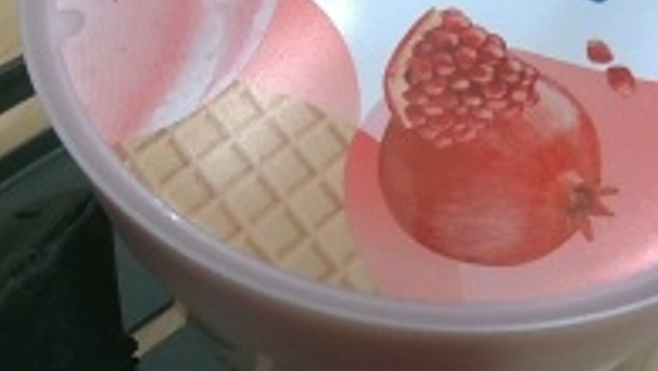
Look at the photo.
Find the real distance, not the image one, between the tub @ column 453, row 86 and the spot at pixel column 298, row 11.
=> 1.8 cm.
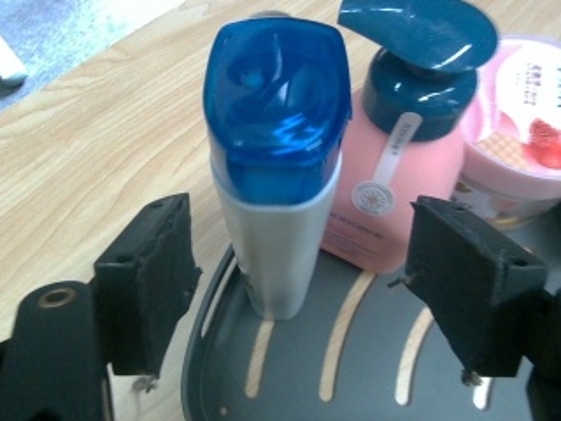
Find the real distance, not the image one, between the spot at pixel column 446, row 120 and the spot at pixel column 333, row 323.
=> 13.5 cm.
